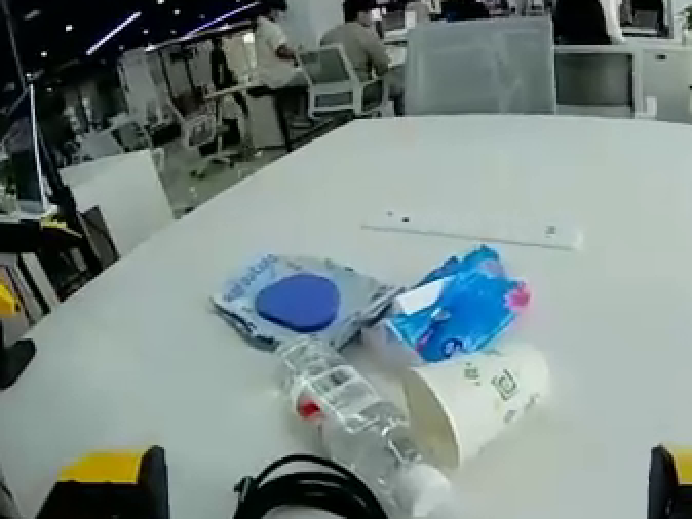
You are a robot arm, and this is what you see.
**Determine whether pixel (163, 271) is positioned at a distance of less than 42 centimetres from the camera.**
no

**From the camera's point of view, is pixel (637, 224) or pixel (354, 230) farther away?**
pixel (354, 230)

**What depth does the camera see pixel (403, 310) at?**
34.7 centimetres

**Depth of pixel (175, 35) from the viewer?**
526.5 centimetres

